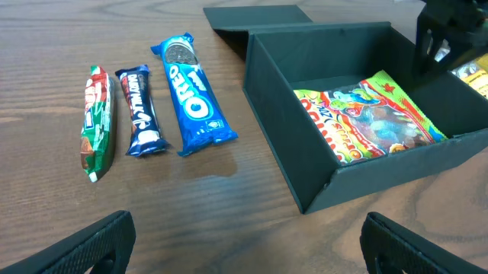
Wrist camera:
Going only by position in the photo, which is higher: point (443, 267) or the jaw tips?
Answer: the jaw tips
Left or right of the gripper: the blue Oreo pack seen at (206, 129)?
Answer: left
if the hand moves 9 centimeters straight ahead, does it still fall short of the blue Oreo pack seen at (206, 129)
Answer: yep
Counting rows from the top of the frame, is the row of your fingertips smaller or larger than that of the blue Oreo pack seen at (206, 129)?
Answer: larger
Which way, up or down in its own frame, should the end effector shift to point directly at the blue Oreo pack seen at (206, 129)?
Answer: down
